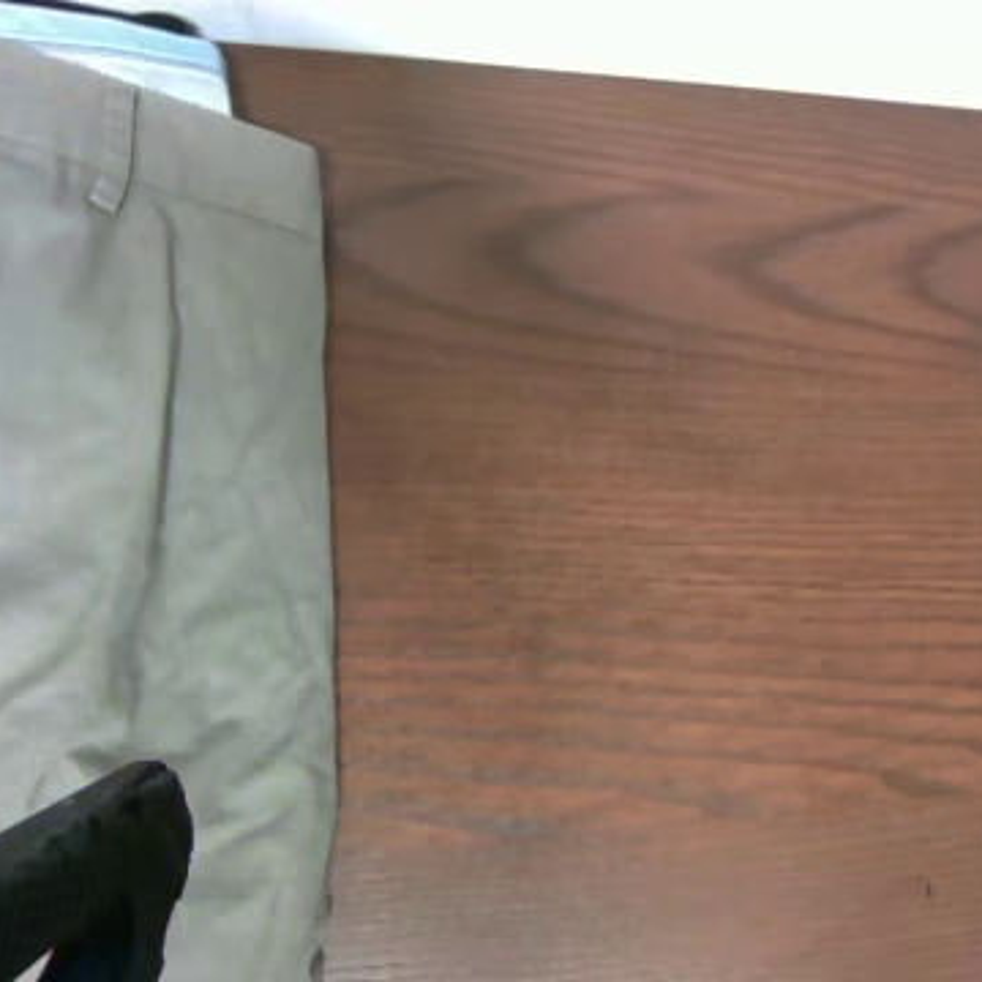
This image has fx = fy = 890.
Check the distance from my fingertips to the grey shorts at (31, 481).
11.2 in
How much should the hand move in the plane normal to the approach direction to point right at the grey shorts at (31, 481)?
left 7.8 in, then down 2.2 in
